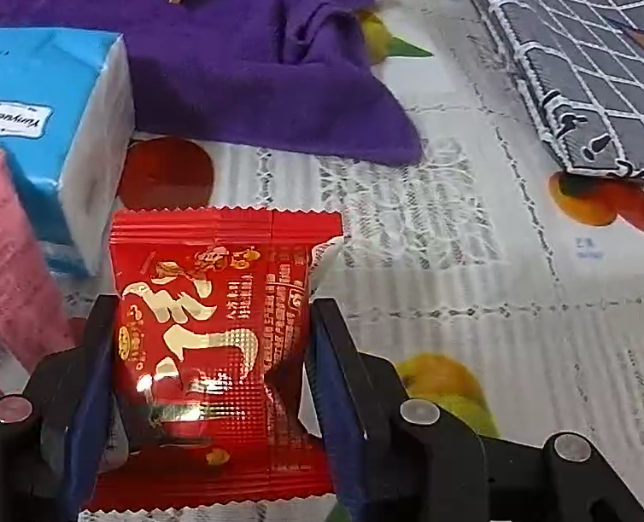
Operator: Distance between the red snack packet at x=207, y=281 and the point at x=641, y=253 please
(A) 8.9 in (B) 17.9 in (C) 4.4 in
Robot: A
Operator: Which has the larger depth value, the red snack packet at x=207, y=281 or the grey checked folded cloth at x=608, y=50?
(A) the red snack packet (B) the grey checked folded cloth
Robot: B
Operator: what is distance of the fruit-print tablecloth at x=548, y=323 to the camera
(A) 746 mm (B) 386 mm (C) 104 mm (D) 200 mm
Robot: D
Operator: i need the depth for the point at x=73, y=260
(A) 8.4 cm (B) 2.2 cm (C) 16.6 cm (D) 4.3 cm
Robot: C
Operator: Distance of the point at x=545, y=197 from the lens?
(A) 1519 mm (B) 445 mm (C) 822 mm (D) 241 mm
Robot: D
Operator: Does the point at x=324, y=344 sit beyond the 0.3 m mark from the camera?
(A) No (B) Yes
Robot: A
